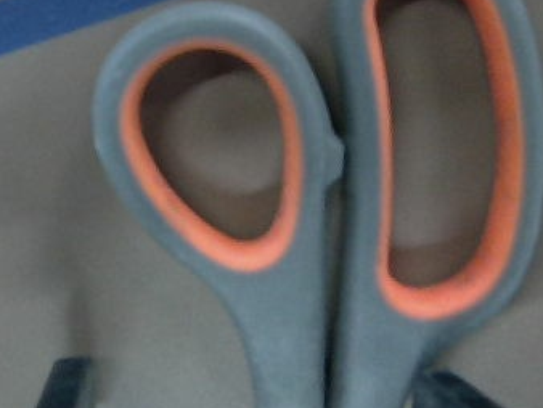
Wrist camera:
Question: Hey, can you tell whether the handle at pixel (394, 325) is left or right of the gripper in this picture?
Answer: Right.

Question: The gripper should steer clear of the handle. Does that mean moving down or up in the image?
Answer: Down.

